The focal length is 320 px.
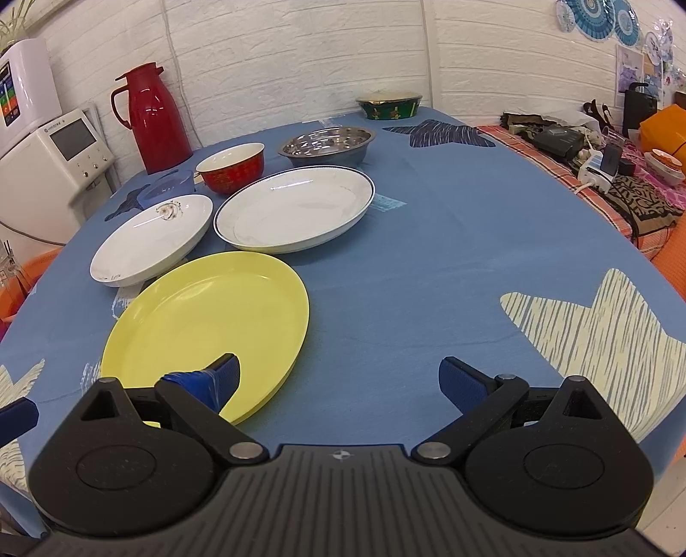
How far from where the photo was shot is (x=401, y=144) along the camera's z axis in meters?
0.520

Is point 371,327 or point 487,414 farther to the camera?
point 371,327

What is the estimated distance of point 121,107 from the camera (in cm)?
64.0

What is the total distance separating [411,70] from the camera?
2.398ft

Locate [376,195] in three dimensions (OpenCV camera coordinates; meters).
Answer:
(0.041, -0.102, 0.379)

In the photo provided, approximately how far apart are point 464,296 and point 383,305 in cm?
6.4

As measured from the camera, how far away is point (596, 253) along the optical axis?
0.811 ft

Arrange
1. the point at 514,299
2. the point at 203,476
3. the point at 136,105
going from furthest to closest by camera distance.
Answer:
the point at 136,105
the point at 514,299
the point at 203,476

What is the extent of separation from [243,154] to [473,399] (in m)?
0.487

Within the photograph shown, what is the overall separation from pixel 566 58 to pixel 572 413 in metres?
1.212

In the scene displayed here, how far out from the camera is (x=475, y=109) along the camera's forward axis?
0.812m

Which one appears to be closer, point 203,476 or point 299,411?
point 203,476

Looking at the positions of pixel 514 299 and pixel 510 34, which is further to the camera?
pixel 510 34

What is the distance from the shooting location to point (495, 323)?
0.211 meters

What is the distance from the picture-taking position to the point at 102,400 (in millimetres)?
68

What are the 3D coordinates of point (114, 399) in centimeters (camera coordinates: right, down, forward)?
(-6.2, 3.3, 6.6)

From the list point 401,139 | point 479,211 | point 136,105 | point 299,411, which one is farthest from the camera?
point 136,105

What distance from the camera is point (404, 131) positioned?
58.3 cm

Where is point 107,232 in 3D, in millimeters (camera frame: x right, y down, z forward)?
(-423, -84, 458)

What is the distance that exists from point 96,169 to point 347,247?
797 mm

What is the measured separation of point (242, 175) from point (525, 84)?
0.926m

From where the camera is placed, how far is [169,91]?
63.5cm

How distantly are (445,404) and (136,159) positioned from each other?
99.8 centimetres
